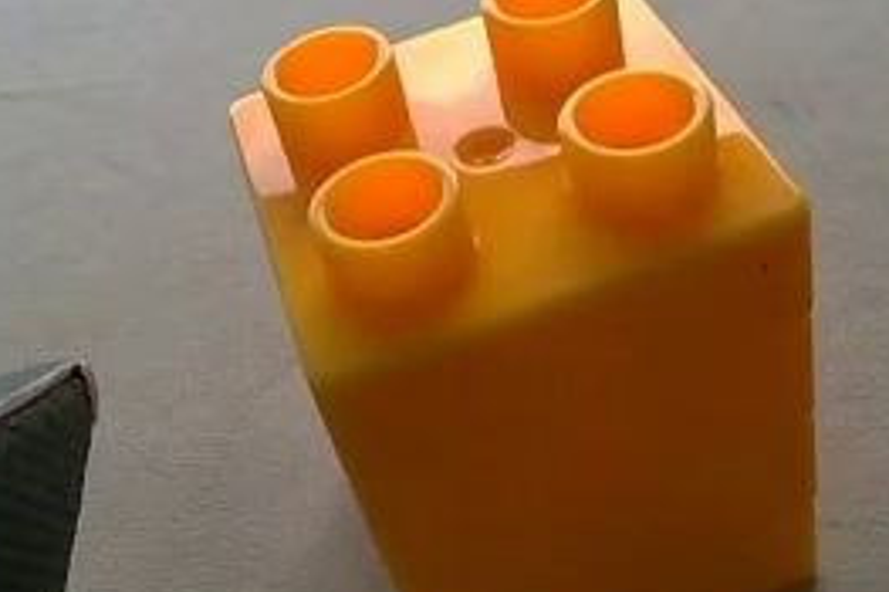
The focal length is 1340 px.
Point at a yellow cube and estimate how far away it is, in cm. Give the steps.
Pixel: (545, 248)
Edges: (319, 398), (807, 217)
Size in pixels = √((807 − 319)² + (398 − 217)²) = 520 px
Real size ≈ 3.2 cm
Depth = focal length × real size ÷ size in pixels = 1340 × 3.2 ÷ 520 = 8.2 cm
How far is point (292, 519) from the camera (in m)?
0.121
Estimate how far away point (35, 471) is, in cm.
9.0
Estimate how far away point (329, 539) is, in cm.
11.9
